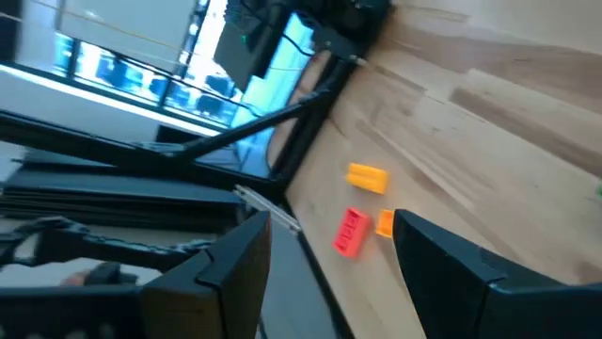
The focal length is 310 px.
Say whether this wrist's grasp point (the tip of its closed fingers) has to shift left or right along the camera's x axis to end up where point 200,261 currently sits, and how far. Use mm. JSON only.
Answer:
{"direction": "left", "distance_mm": 35}

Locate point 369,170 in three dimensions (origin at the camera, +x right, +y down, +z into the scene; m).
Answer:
(0.088, 0.001, 0.432)

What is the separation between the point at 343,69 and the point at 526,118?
320 millimetres

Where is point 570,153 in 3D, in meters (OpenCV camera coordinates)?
(0.228, -0.015, 0.261)

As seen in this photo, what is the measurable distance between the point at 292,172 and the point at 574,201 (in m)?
0.46

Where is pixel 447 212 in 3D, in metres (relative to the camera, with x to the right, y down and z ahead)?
(0.157, 0.047, 0.340)

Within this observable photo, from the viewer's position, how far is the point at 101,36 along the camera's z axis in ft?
8.54

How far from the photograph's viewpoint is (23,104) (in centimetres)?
275.1

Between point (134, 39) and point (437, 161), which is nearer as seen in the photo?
point (437, 161)

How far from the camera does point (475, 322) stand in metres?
0.06

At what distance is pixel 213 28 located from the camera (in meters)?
2.84

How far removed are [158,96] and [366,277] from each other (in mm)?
3251

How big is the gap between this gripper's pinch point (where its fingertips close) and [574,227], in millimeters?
251

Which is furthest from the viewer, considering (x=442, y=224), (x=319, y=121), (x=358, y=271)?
(x=319, y=121)

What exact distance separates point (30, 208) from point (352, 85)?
2.75 metres

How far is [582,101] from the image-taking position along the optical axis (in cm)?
26.3

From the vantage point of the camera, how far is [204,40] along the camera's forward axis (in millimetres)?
2869

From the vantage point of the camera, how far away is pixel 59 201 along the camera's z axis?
2286 millimetres

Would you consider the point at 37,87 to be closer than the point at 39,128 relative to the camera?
No

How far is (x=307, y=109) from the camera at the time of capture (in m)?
0.56

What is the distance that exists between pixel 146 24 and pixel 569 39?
122.64 inches

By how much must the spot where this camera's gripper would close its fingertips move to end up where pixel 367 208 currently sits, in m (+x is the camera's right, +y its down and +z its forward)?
(0.076, 0.037, 0.333)

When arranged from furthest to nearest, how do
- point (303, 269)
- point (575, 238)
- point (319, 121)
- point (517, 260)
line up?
point (319, 121), point (303, 269), point (517, 260), point (575, 238)

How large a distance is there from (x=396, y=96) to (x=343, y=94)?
0.13m

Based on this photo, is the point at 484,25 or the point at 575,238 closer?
the point at 575,238

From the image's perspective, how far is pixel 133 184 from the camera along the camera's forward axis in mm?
2569

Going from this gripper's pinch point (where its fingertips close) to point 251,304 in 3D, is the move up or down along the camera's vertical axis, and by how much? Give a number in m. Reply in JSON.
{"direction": "down", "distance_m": 0.017}
